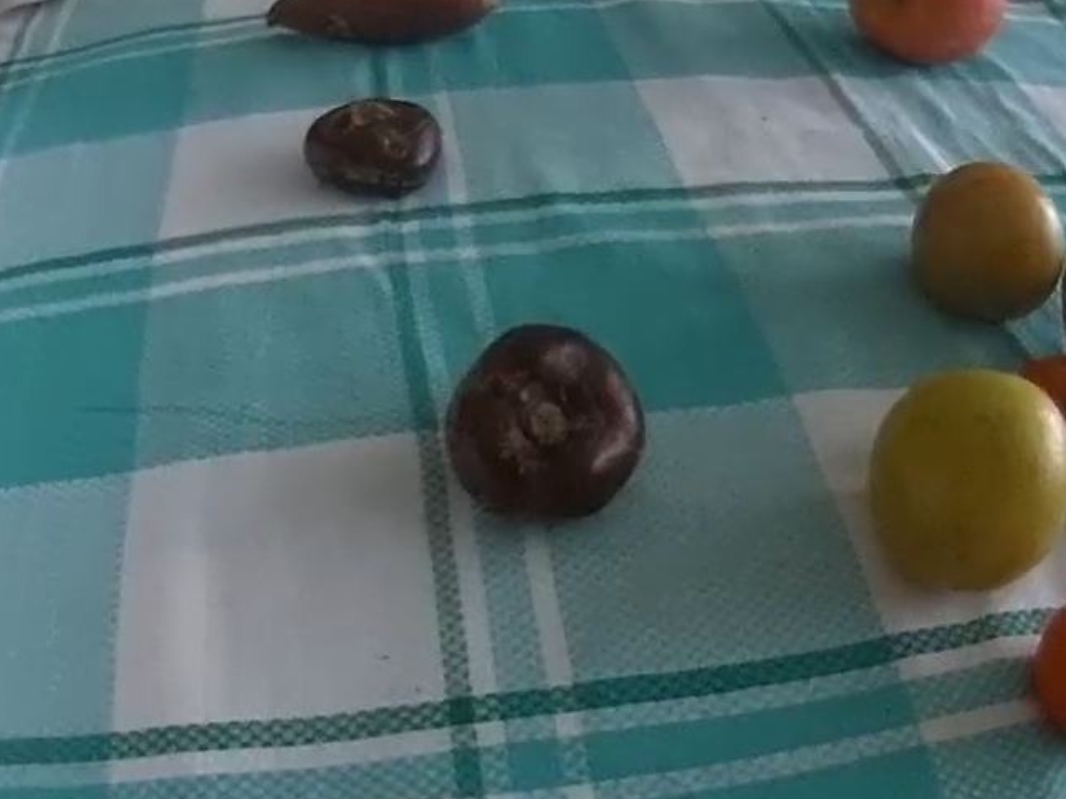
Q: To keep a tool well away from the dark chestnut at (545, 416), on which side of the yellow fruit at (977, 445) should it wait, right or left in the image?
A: right
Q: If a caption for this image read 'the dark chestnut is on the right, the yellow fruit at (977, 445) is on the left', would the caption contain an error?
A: yes
